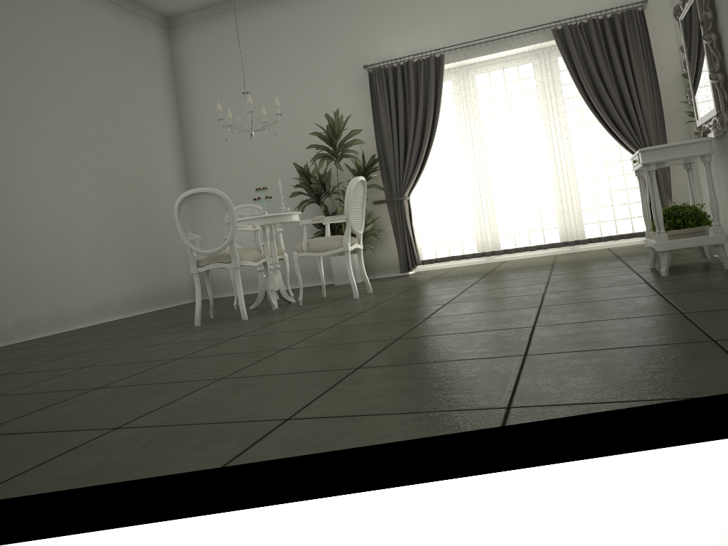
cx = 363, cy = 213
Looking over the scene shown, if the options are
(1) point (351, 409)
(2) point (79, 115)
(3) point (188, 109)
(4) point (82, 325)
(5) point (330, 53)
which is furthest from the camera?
(3) point (188, 109)

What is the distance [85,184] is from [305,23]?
347 cm

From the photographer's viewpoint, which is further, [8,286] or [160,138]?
[160,138]

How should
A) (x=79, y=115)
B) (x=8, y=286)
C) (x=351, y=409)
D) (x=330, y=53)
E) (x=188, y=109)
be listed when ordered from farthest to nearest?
(x=188, y=109)
(x=330, y=53)
(x=79, y=115)
(x=8, y=286)
(x=351, y=409)

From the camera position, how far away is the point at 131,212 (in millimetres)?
7642

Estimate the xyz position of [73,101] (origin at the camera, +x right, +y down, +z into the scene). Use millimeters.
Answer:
(-3232, -1250, 6985)

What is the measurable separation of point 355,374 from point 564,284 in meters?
2.38

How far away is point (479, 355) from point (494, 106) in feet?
18.4

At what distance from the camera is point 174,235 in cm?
839

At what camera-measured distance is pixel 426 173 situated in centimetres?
772

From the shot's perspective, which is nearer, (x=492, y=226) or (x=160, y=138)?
(x=492, y=226)

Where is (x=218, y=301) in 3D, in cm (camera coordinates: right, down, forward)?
(-179, 109, 774)

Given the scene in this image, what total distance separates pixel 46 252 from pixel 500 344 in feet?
17.7

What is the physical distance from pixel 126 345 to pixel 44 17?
4.33 meters

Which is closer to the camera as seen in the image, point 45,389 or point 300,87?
point 45,389

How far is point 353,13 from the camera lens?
8.10 m

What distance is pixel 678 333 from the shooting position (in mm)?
2173

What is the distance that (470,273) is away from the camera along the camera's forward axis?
6487mm

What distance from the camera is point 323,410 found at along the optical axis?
181cm

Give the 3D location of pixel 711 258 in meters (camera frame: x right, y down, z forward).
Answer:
(2.52, 0.32, 4.55)

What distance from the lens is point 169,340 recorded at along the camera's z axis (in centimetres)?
422

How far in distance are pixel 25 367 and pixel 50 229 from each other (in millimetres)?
2907

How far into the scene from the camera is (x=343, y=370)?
92.8 inches
